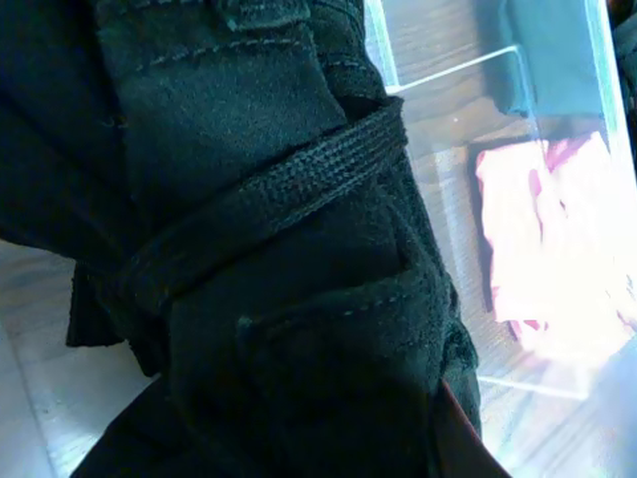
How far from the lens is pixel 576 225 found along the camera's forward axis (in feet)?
1.062

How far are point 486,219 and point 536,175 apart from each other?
0.172 ft

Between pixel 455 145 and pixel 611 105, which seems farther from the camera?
pixel 611 105

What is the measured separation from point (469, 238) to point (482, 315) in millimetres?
60

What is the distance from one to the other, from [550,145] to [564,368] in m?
0.193

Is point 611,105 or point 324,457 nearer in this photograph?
point 324,457

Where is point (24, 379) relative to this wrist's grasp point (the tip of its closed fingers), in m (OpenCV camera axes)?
(-0.136, 0.028, 0.103)

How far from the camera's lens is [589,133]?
34.5 centimetres

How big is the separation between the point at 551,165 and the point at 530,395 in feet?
0.618

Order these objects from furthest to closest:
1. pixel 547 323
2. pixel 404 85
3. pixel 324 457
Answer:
pixel 547 323 → pixel 404 85 → pixel 324 457

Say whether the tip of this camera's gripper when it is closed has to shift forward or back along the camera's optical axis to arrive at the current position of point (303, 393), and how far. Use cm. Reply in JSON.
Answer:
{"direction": "back", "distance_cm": 2.8}

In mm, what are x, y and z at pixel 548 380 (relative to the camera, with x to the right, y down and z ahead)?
(197, 121, 353)

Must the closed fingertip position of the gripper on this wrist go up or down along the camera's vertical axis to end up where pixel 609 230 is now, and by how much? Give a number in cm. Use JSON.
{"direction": "up", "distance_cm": 4.1}

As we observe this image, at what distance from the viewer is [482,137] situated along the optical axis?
1.081ft

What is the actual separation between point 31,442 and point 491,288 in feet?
0.967

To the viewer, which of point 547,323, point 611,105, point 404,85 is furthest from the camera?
point 611,105

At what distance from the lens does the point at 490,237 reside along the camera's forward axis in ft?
1.053

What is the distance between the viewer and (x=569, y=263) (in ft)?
1.062

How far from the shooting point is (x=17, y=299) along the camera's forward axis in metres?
0.198

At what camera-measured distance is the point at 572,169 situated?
1.082 feet

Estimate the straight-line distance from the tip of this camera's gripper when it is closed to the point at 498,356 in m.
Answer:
0.276

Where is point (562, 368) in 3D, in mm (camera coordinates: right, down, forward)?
(212, 113, 360)

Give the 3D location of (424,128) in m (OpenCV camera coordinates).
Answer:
(0.076, -0.079, 0.303)

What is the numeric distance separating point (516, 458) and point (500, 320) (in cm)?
11.5

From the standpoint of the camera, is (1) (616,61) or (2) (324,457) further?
(1) (616,61)

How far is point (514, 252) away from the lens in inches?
12.54

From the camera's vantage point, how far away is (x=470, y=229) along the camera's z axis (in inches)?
12.55
